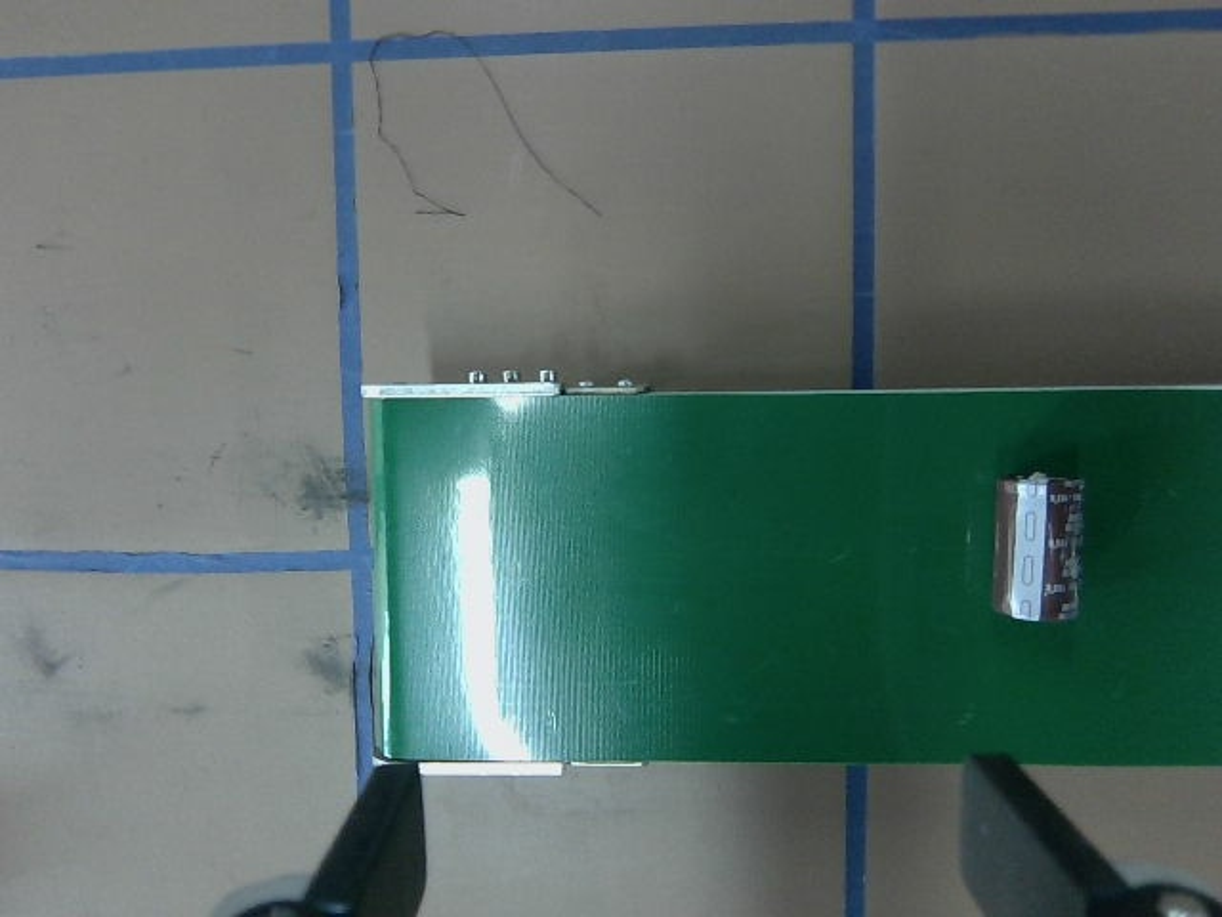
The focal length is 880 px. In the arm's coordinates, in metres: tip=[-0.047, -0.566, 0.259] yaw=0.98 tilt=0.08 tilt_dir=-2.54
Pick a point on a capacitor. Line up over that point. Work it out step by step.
Capacitor: at (1037, 539)
Spot straight below the gripper: (683, 567)
Error right in the image ≈ 0.132 m
Error up in the image ≈ 0.013 m
Image right, in the arm's axes = (cos(yaw), sin(yaw)) = (cos(0.98), sin(0.98)) = (0.557, 0.830)
Image up, in the arm's axes = (-sin(yaw), cos(yaw)) = (-0.830, 0.557)
Move = error right × image right + error up × image up = 0.132 × (0.557, 0.830) + 0.013 × (-0.830, 0.557) = (0.063, 0.117) m
Target = tip + move = (-0.047, -0.566) + (0.063, 0.117) = (0.016, -0.449) m
Length of the move = √(0.063² + 0.117²) = 0.133 m
Lined up before moving (within 0.02 m)? 0.133 ≥ 0.02, so no
